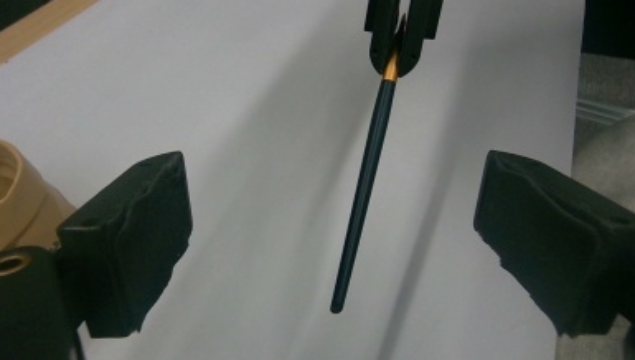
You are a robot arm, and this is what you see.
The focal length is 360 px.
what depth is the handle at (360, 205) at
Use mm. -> 166 millimetres.
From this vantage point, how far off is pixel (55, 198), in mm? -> 191 millimetres.
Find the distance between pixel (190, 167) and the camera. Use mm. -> 265 millimetres.
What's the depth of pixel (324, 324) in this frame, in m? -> 0.196 metres.
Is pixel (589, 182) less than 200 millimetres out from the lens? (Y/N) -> N.
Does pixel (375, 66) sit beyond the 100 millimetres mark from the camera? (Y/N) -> Y.
